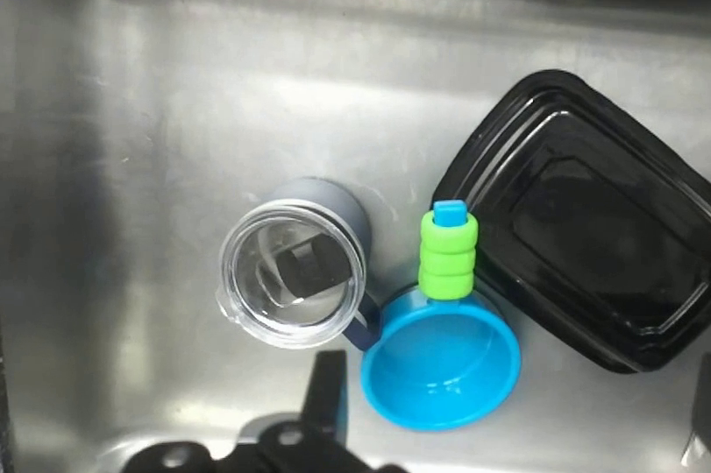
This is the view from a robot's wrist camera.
Quick question, how long is the black container at (600, 223)? [inches]
Answer:
8.5 inches
What distance is the blue cup at (442, 364) from the camera at? [inches]
Answer:
20.3 inches
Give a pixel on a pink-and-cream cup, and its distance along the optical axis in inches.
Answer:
can't see any pink-and-cream cup
